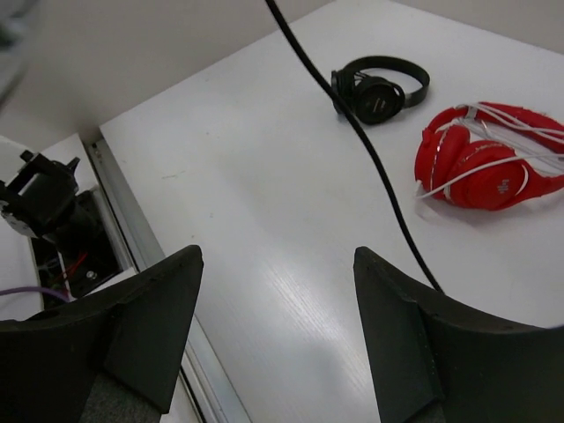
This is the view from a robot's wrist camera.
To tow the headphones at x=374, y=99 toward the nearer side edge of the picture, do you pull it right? yes
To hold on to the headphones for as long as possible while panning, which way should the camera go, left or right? right
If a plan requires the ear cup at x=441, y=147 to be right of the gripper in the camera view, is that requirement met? yes
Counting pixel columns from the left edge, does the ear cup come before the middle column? no
